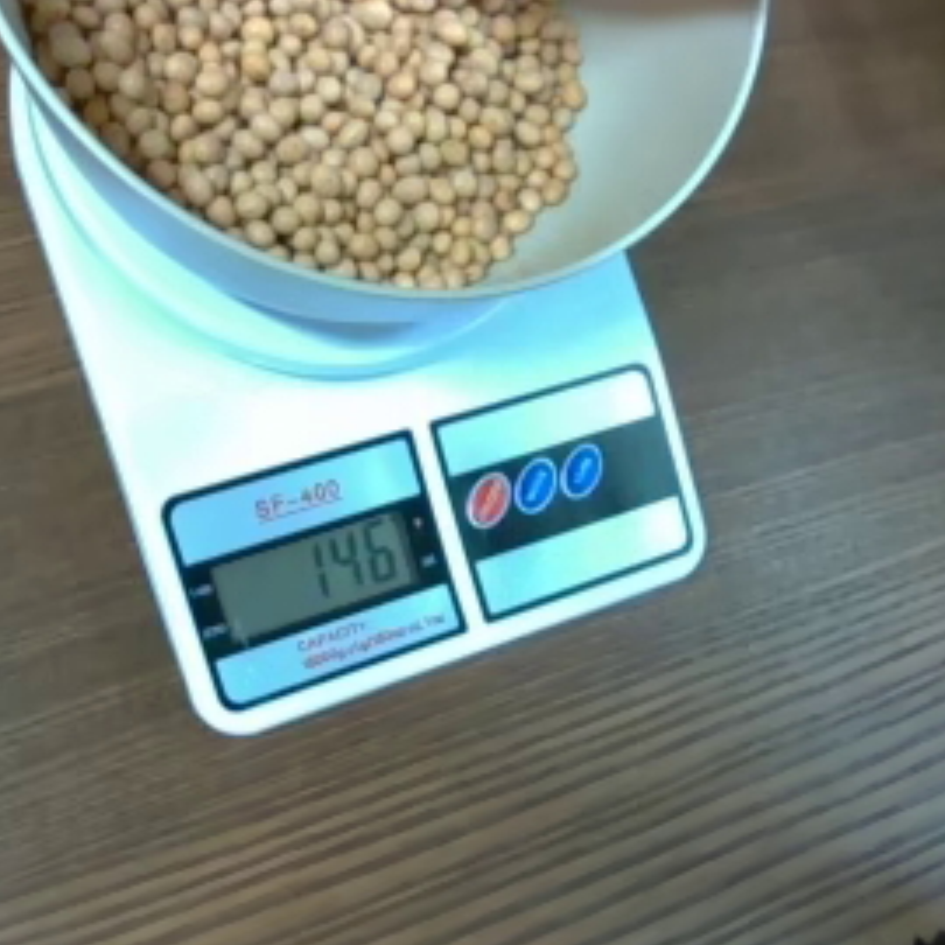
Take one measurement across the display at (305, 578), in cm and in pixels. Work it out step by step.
Real size ≈ 5.0 cm
Edge pixels: (225, 608), (407, 542)
Size in pixels = √((407 - 225)² + (608 - 542)²) = 194 px
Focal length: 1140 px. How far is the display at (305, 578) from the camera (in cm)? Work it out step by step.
Depth = focal length × real size / size in pixels = 1140 × 5.0 / 194 = 29.4 cm
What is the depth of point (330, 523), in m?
0.291
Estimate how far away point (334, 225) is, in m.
0.260
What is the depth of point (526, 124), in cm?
28.3
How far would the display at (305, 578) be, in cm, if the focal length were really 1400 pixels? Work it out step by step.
Depth = focal length × real size / size in pixels = 1400 × 5.0 / 194 = 36.1 cm
